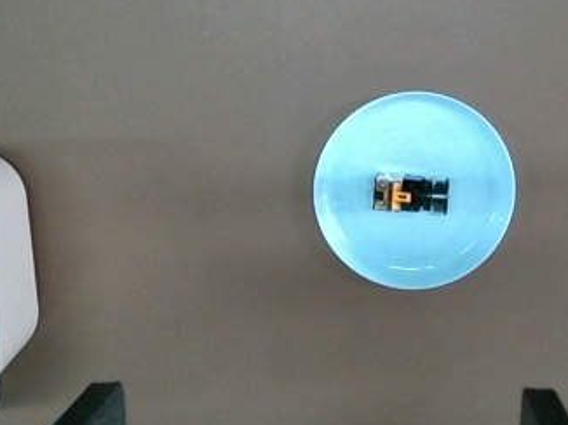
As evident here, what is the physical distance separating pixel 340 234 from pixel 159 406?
0.824 ft

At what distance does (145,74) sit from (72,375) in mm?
303

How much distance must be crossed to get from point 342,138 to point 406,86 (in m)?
0.076

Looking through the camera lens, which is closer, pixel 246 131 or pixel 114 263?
pixel 246 131

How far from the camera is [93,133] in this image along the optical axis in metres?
0.643

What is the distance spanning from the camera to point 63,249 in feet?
2.204

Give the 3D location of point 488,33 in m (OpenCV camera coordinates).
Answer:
(0.186, -0.162, 0.586)

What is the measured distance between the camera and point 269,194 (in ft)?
2.103

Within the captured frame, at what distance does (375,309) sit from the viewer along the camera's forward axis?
0.656 m

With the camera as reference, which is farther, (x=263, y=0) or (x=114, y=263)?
(x=114, y=263)

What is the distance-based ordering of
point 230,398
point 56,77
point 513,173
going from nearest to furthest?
point 513,173, point 56,77, point 230,398

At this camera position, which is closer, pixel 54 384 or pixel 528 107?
pixel 528 107

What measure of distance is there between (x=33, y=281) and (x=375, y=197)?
13.00 inches

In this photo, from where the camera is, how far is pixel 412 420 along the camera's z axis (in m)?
0.677

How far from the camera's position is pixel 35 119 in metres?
0.645

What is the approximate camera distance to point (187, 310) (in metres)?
0.674

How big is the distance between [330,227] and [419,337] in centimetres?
14.3

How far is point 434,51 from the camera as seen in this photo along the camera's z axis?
1.951 feet

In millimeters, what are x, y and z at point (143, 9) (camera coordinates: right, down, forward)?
(-125, -183, 613)

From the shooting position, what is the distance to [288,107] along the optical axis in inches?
24.43

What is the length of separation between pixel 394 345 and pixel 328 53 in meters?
0.289

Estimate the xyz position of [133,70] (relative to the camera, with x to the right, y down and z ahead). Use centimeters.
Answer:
(-13.5, -13.0, 62.6)

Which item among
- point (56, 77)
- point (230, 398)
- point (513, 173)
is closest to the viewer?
point (513, 173)
